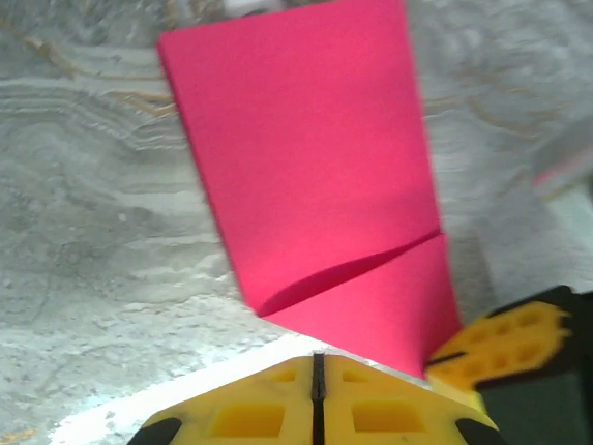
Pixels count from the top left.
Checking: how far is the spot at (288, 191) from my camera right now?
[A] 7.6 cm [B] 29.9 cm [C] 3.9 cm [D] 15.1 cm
D
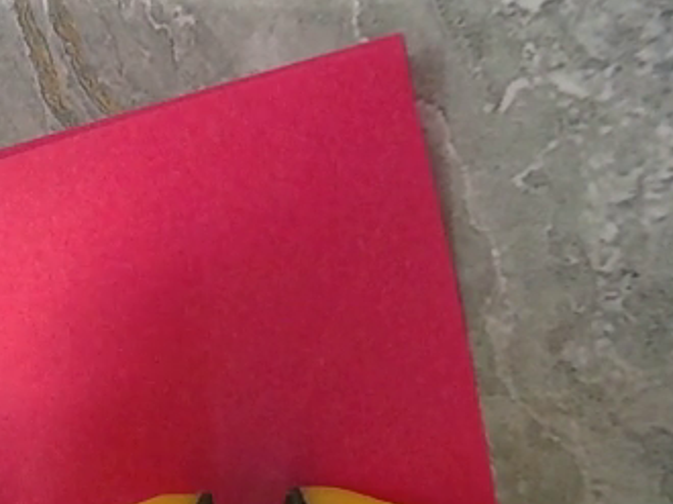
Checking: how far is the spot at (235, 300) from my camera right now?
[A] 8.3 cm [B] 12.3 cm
A
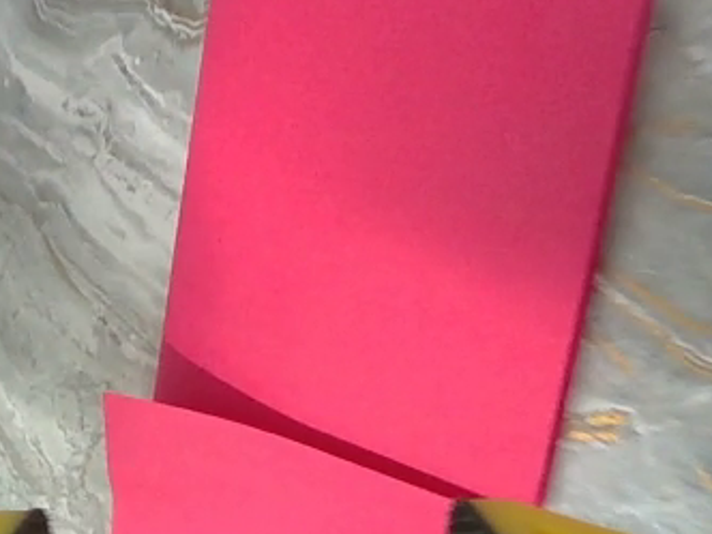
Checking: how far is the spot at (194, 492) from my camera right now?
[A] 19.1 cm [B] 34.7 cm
A
